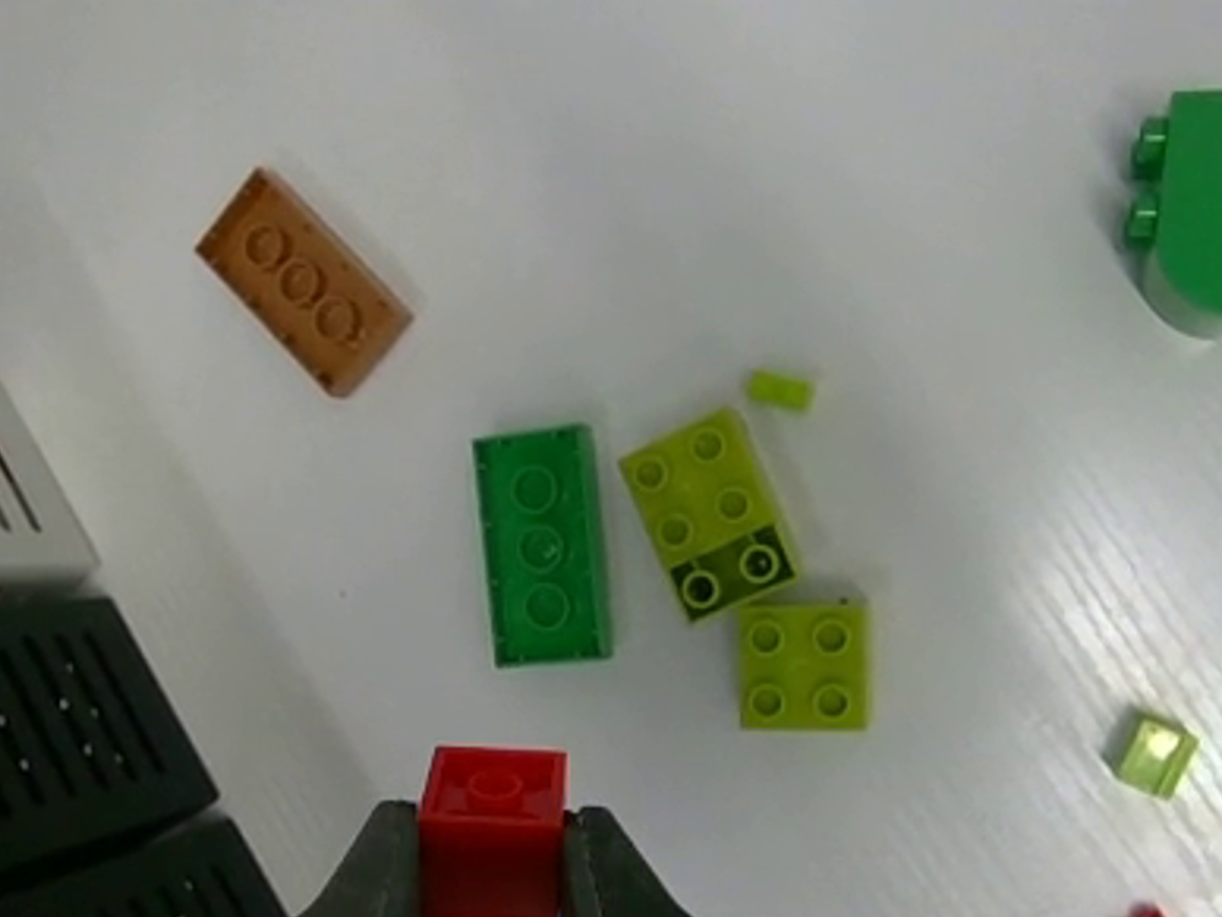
[INFO] spatial distance the small red lego at <489, 814> to the yellow-green lego at <804, 657>: 7.3 inches
[INFO] the green brick at <533, 477> depth estimate: 13.4 inches
[INFO] depth of the small red lego at <489, 814>: 5.5 inches
[INFO] the yellow-green lego at <804, 657> est. width: 1.2 inches
[INFO] the yellow-green lego at <804, 657> distance to camera: 12.2 inches
